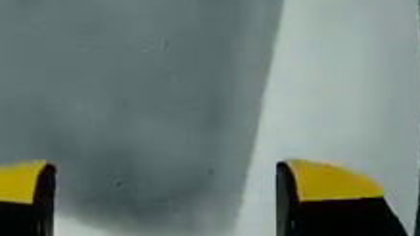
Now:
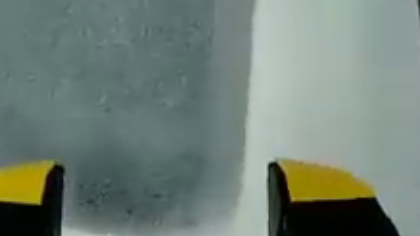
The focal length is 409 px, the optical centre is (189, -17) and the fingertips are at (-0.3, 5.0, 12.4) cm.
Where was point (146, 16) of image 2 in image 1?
[173, 34]
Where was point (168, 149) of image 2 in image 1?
[179, 158]
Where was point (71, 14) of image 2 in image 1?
[103, 22]
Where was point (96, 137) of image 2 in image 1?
[112, 137]
